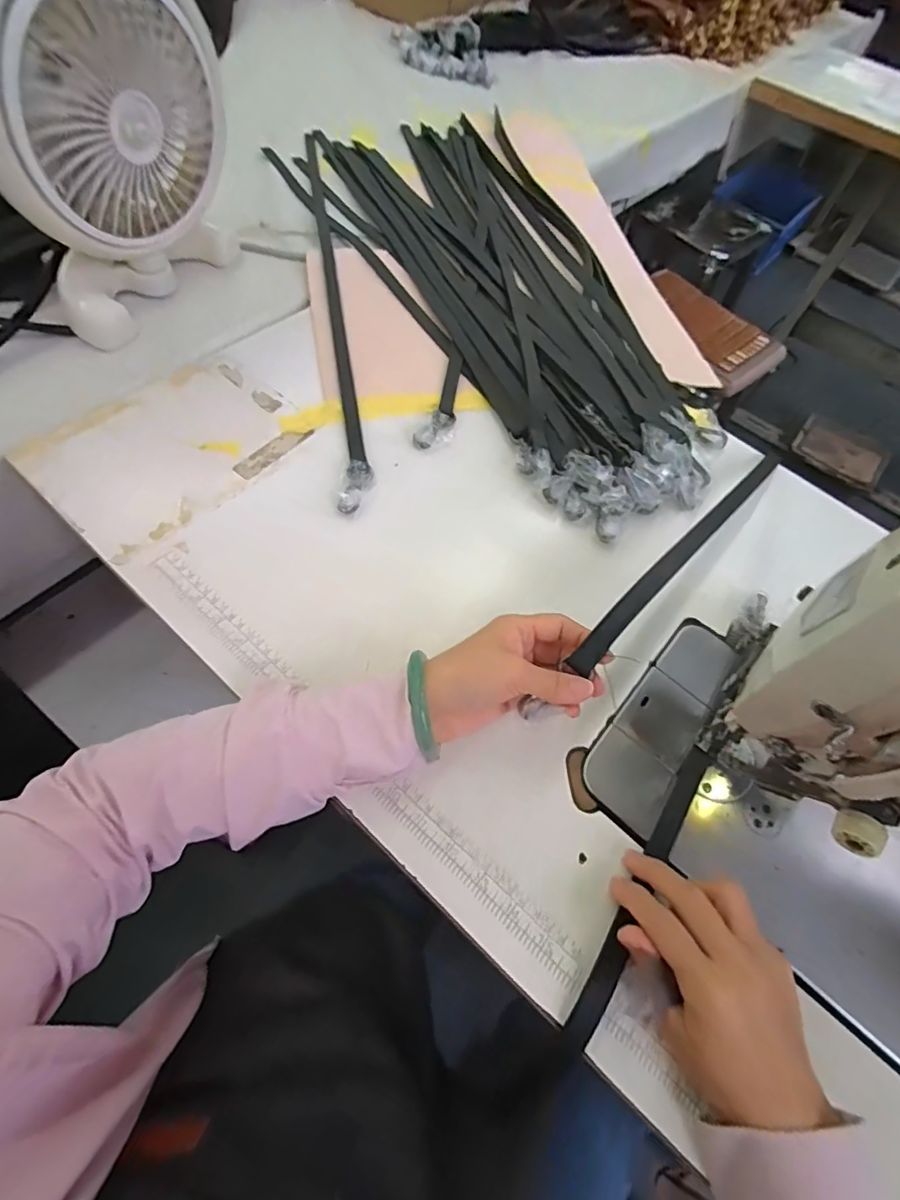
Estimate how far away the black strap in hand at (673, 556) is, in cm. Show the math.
Opposite edges: (768, 454), (573, 673)
True span ≈ 23.1 cm
Span in pixels = √((768 − 573)² + (673 − 454)²) = 293 px
Focal length ≈ 530 px
Distance = focal length × true span ÷ span in pixels = 530 × 23.1 ÷ 293 = 41.8 cm
